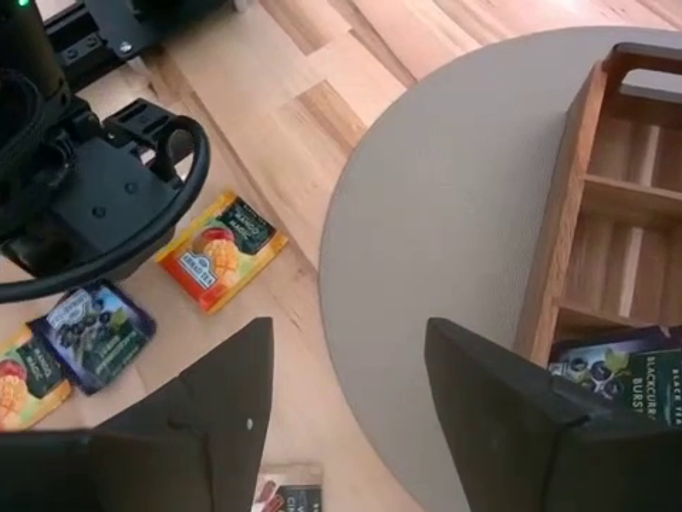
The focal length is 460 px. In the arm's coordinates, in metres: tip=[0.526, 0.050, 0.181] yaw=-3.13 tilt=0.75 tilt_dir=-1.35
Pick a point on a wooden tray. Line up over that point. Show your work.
Wooden tray: pixel (625, 272)
Going straight down, the gripper lands at: (384, 398)
Error right in the picture ~ 0.148 m
Error up in the picture ~ 0.070 m
Picture right, in the arm's axes = (cos(yaw), sin(yaw)) = (cos(-3.13), sin(-3.13)) = (-1.000, -0.012)
Picture up, in the arm's axes = (-sin(yaw), cos(yaw)) = (0.012, -1.000)
Move = error right * picture right + error up * picture up = 0.148 * (-1.000, -0.012) + 0.070 * (0.012, -1.000) = (-0.147, -0.072) m
Target = tip + move = (0.526, 0.050) + (-0.147, -0.072) = (0.379, -0.022) m
Distance to move = sqrt((-0.147)**2 + (-0.072)**2) = 0.164 m
Lined up before moving (within 0.02 m)? 0.164 >= 0.02, so no
